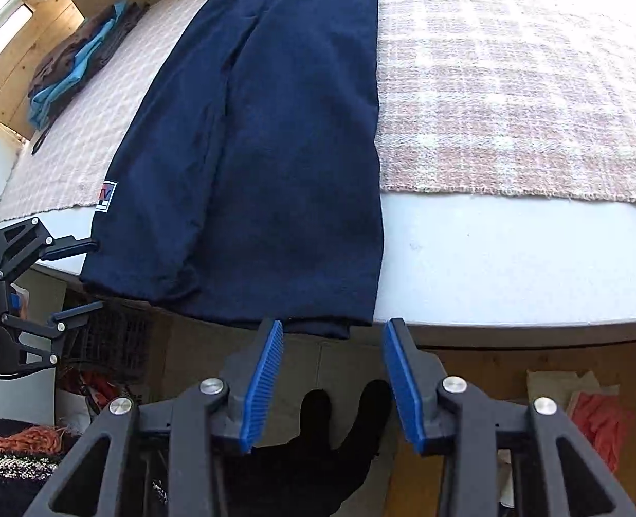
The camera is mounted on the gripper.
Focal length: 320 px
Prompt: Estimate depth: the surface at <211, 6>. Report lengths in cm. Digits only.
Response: 30.0

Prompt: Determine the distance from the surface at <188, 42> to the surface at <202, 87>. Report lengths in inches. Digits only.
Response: 4.7

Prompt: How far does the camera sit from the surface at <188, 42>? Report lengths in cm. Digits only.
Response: 28.5

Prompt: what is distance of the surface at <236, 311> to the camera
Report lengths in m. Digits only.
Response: 0.168

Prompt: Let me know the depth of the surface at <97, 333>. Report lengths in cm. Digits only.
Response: 94.1

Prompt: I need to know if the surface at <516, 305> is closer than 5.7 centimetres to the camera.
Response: No.

